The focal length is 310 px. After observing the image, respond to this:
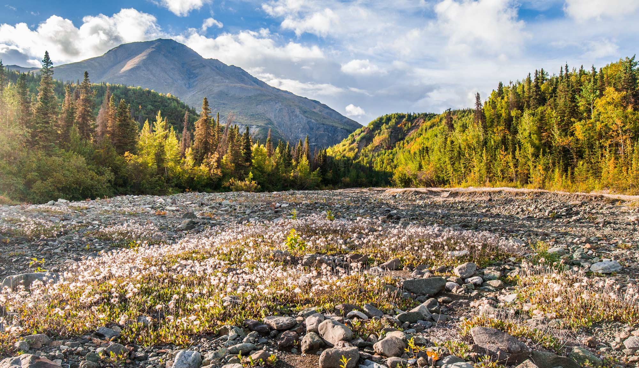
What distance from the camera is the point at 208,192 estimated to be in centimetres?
4725

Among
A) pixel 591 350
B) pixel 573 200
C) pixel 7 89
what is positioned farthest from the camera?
pixel 7 89

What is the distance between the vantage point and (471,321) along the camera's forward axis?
542 cm

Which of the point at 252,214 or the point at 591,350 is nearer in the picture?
the point at 591,350

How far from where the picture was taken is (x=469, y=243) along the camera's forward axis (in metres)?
11.6

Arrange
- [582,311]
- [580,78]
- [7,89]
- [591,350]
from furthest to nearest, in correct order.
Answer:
[580,78]
[7,89]
[582,311]
[591,350]

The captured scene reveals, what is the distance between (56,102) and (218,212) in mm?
34516

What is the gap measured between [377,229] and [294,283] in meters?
8.71

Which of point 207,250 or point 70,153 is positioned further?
point 70,153

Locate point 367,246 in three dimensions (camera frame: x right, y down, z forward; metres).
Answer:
(1.79, 2.36, 11.53)

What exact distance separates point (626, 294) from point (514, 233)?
37.7 ft

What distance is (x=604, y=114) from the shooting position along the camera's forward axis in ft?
145

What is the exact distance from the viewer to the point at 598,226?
18453 mm

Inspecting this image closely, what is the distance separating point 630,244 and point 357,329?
1490 centimetres

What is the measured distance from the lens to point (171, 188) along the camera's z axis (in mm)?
43188

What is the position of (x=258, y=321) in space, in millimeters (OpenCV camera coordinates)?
(-1087, 2456, 5488)

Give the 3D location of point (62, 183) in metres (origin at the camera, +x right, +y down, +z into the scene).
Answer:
(-21.85, -0.01, 26.16)

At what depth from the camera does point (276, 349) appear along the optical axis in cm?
476

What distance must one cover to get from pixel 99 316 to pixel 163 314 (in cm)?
102

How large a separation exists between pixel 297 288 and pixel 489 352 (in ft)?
11.2

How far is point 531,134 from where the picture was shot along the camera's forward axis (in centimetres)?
5366

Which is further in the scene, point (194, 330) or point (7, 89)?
point (7, 89)

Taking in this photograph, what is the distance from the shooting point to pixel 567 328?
536cm
